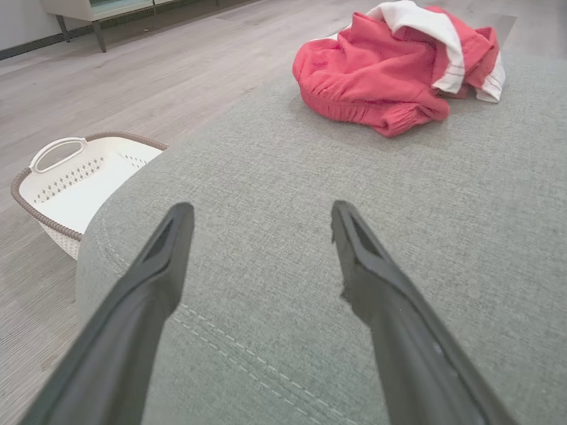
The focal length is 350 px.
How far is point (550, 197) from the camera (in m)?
0.192
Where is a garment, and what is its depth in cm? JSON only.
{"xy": [376, 74], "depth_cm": 24.2}
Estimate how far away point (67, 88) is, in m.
1.286
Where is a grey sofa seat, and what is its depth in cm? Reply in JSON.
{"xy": [533, 202], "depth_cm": 19.2}
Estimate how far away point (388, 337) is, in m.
0.071
